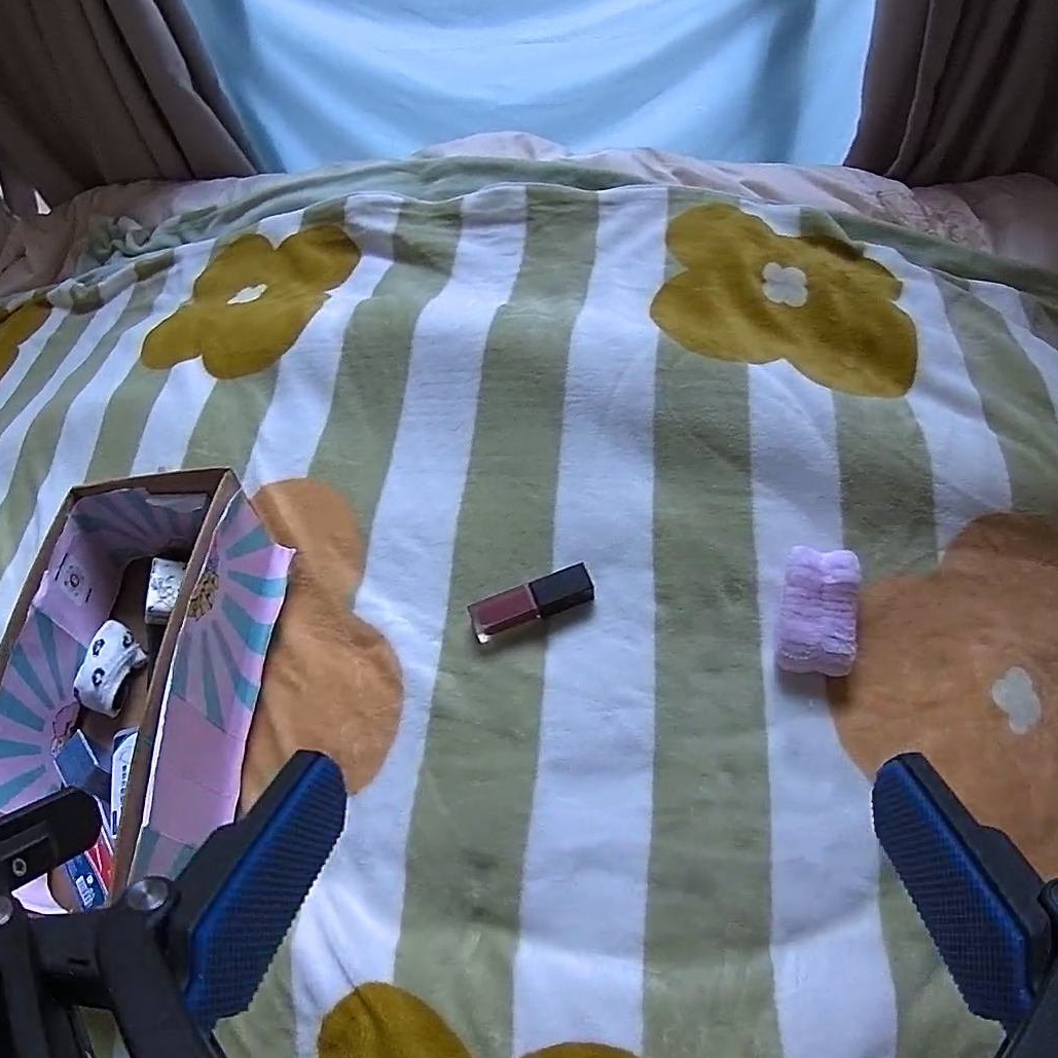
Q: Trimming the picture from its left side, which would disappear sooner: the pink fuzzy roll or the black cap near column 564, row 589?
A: the black cap
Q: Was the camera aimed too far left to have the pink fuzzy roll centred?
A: yes
